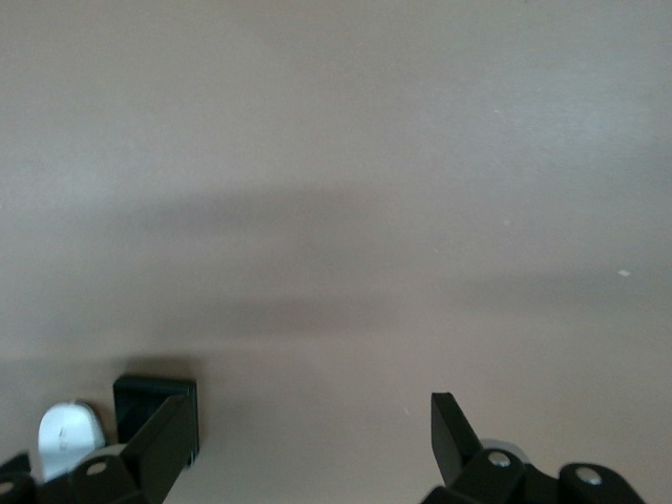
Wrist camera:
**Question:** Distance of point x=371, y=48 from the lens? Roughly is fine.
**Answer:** Depth: 0.29 m.

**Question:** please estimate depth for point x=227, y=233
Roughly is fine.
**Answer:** The camera is 0.33 m from point x=227, y=233.

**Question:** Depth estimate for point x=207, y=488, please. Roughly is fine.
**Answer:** Close to 0.39 m.

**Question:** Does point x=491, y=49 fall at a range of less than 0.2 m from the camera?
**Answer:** no

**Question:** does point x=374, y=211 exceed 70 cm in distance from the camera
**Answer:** no

